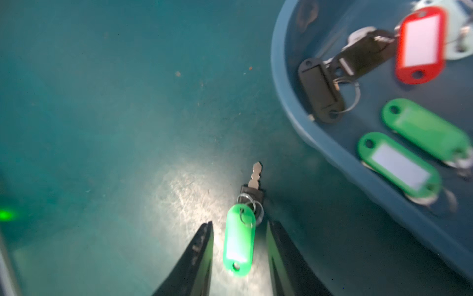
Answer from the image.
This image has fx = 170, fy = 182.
**Do I correct left or right to get aligned with the tags at (419, 46)? Reply in plain English.**
Compared with the jaws, the tags at (419, 46) are off to the right.

**Give the sideways, vertical and forward/back distances from the fingertips to the green-tagged key at (239, 246). Report lengths in centimeters. Reply in plain English.**
In the end effector's own frame, reaching the green-tagged key at (239, 246) takes a move of 0.2 centimeters left, 1.8 centimeters down and 0.8 centimeters forward.

**In the camera's picture, would you move the gripper up or down to point at the tags at (419, 46)? Reply in plain English.**
In this camera frame, the fingers aim at the tags at (419, 46) once they move up.

**How far is it, along the gripper's heading, from the fingertips to the tags at (419, 46) in centimeters? Reply in plain English.**
Projected onto the approach axis, the distance from the fingertips to the tags at (419, 46) comes to 6.7 centimeters.

